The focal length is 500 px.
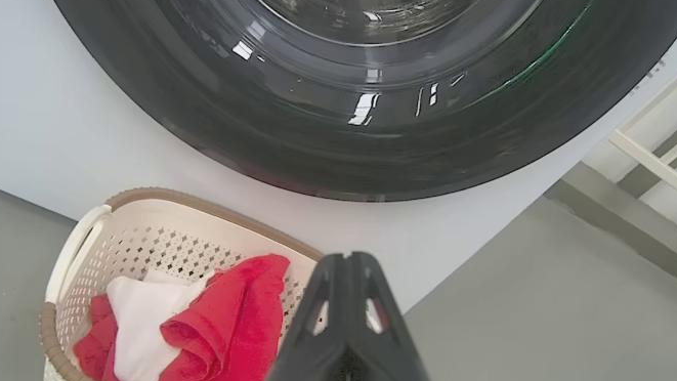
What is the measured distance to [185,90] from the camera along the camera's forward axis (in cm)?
43.9

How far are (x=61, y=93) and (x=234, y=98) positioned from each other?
190 mm

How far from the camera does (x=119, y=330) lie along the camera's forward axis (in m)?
0.48

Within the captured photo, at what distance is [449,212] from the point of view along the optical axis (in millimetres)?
556

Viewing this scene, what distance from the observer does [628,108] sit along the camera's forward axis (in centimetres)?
46.8

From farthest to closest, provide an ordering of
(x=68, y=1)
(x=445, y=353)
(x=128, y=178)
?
1. (x=445, y=353)
2. (x=128, y=178)
3. (x=68, y=1)

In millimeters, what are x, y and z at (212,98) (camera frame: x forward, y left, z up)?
(441, 108, 79)

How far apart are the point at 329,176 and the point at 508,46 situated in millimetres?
193

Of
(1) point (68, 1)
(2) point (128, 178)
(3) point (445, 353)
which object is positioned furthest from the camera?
(3) point (445, 353)

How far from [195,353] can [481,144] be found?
0.33 m

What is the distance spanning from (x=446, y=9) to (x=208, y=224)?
1.099ft

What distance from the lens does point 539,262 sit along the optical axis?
4.051 ft

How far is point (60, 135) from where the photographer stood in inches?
20.78

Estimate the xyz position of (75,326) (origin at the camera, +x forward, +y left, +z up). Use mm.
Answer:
(504, 268, -139)

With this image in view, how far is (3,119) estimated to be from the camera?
522 millimetres

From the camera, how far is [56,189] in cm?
57.4

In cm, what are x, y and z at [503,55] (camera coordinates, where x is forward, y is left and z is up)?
(41.9, -13.9, 11.2)

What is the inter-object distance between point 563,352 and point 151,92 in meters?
0.96

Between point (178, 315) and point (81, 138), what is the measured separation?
0.22 metres

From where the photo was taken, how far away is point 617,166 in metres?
1.75

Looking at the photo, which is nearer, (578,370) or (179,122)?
(179,122)

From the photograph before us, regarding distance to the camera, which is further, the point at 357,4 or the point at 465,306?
the point at 465,306
